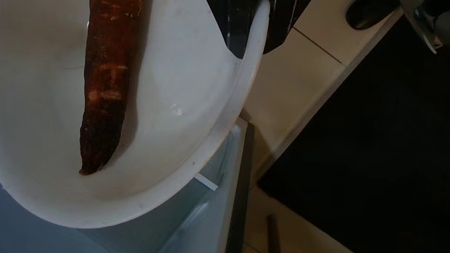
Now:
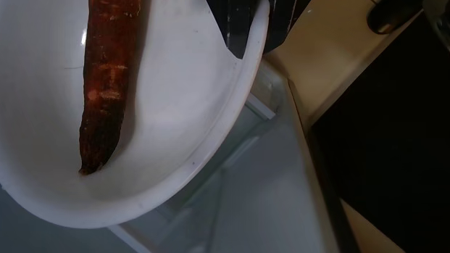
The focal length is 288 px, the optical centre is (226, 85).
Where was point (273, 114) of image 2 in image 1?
[216, 187]
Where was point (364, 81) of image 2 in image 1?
[319, 119]
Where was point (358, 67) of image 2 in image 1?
[312, 107]
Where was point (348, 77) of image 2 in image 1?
[304, 116]
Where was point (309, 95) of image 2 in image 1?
[271, 134]
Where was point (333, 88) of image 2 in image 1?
[291, 127]
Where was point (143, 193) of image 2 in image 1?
on the gripper
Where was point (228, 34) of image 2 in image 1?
on the gripper
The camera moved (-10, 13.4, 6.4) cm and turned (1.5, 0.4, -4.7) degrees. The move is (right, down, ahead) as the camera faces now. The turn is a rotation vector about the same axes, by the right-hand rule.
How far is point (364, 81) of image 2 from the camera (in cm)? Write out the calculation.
Match in image 1: (319, 119)
Lens distortion: small
Without the rotation = (319, 119) rotated by (-1.5, -0.4, 4.7) degrees = (314, 134)
Shift in y = 134 - 81 = 53 px
Pixels from centre = 134 - 85 = 49 px
Depth = (focal length · move down - pixels from centre · move ahead) / shift = (288 · 13.4 - 49 · 6.4) / 53 = (3859.2 - 313.6) / 53 = 3545.6 / 53 = 66.9 cm
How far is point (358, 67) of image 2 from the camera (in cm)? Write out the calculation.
Match in image 1: (312, 107)
Lens distortion: small
Without the rotation = (312, 107) rotated by (-1.5, -0.4, 4.7) degrees = (308, 121)
Shift in y = 121 - 67 = 54 px
Pixels from centre = 121 - 85 = 36 px
Depth = (focal length · move down - pixels from centre · move ahead) / shift = (288 · 13.4 - 36 · 6.4) / 54 = (3859.2 - 230.4) / 54 = 3628.8 / 54 = 67.2 cm
